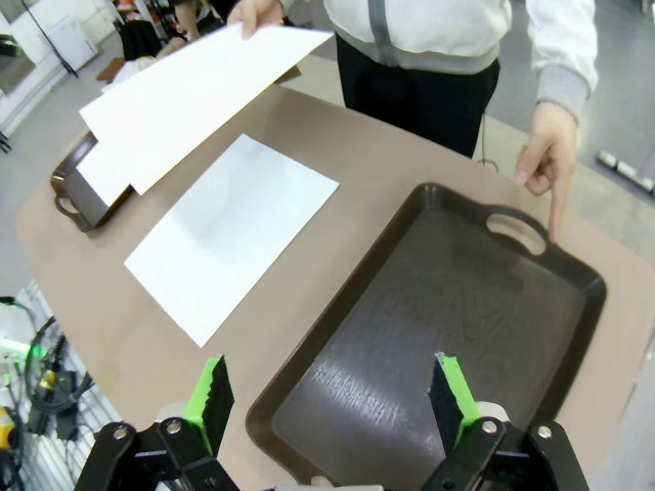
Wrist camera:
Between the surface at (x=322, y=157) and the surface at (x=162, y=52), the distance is 2370 millimetres.
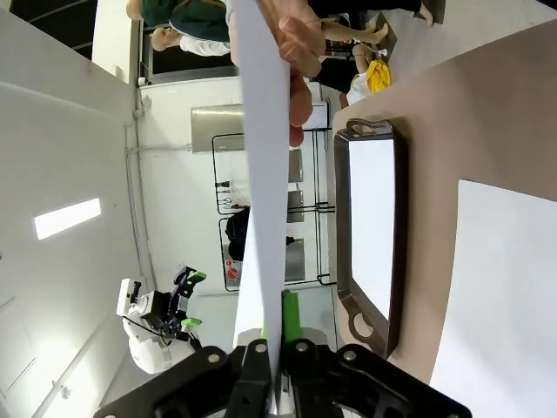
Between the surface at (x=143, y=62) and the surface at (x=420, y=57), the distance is 3769 millimetres.
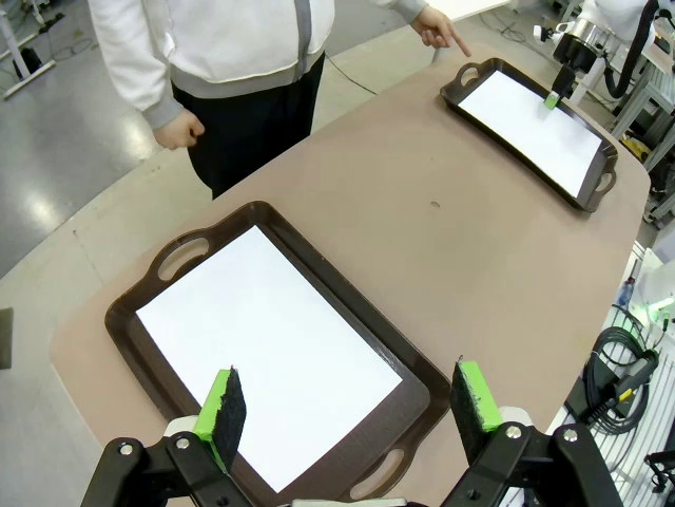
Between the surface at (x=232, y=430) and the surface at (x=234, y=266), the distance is 412 millimetres.
